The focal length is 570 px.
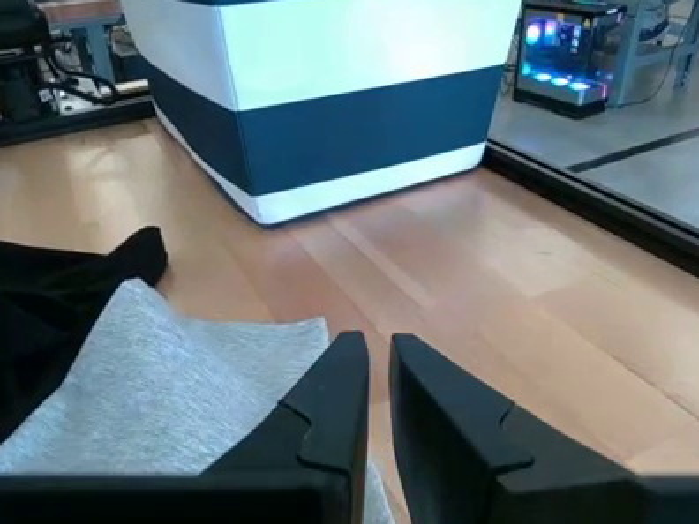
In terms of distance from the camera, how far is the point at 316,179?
1.451ft

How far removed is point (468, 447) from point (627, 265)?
363mm

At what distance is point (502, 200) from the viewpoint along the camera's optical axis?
0.48 meters

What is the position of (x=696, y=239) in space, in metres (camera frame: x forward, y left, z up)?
(0.379, -0.225, 0.015)

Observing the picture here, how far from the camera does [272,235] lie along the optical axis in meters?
0.44

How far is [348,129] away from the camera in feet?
1.42

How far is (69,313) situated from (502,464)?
30.0 centimetres

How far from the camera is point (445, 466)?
2.92 inches

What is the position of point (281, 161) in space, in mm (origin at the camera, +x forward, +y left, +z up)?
(418, 50, 74)

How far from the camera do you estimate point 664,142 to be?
3040 mm

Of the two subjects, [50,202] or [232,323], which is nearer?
[232,323]

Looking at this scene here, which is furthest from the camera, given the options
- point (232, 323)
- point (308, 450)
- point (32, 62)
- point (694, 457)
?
point (32, 62)

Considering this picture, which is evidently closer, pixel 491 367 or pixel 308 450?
pixel 308 450

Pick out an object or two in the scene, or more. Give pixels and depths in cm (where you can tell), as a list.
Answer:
- light grey cloth [168, 396]: 24.0 cm
- table [369, 419]

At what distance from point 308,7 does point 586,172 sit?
2.69m

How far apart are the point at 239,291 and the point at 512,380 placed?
0.18 metres

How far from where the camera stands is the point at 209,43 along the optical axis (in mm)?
363

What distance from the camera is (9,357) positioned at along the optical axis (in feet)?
0.87
